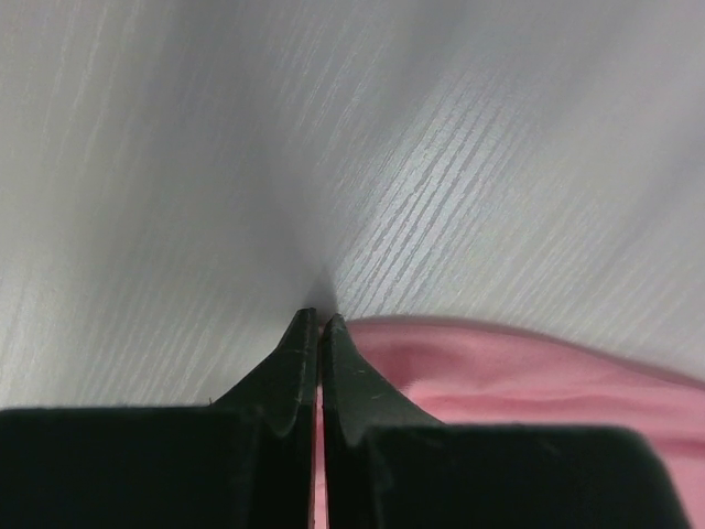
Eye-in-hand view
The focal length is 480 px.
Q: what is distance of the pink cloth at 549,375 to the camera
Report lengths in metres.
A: 0.174 metres.
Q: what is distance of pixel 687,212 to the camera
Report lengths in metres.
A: 0.149 metres.
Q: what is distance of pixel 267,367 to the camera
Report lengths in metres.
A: 0.097 metres.
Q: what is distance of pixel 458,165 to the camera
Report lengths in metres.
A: 0.131 metres.
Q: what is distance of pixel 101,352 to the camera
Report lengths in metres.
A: 0.147 metres.
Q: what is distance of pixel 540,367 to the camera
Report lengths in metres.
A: 0.172 metres.
